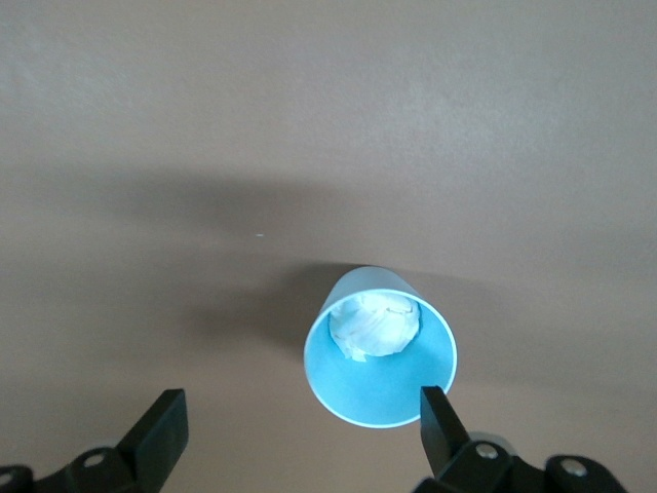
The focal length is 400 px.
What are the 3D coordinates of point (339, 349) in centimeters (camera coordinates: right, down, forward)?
(0.5, 6.5, 25.6)

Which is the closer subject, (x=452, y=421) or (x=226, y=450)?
(x=452, y=421)

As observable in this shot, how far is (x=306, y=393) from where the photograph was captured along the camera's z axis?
0.966 ft

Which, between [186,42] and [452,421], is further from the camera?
[186,42]

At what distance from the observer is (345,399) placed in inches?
8.61

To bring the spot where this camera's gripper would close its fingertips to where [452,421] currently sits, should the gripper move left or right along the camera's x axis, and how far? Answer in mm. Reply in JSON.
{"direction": "right", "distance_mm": 48}

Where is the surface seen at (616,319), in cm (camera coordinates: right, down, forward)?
(19.7, 4.9, 27.1)

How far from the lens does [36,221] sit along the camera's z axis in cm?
27.3

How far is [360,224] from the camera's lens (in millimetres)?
264

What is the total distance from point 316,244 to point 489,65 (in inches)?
6.06

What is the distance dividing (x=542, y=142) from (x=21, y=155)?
1.116ft

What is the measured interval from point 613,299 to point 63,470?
31.1 centimetres

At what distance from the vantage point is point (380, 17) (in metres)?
0.235

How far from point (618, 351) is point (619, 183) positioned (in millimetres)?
118

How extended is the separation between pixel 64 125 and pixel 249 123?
123mm

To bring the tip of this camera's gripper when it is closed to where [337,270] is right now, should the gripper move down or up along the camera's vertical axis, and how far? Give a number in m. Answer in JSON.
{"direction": "up", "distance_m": 0.044}

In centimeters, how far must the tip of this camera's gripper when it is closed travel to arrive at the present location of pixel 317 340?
6.3

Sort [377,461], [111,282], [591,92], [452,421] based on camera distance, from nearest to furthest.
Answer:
1. [452,421]
2. [591,92]
3. [111,282]
4. [377,461]

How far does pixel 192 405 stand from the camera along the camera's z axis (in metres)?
0.301

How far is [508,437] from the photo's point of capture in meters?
0.295

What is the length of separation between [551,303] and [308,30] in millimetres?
238

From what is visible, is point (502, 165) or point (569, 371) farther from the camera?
point (569, 371)

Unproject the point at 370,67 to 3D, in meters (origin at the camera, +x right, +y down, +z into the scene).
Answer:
(0.024, -0.110, 0.241)

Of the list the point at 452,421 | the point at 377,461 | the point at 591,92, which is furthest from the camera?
the point at 377,461

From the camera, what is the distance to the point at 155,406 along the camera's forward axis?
0.436ft

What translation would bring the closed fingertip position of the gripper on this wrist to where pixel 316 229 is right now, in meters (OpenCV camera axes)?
(0.001, -0.072, 0.102)

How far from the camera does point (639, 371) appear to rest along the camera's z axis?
0.279 m
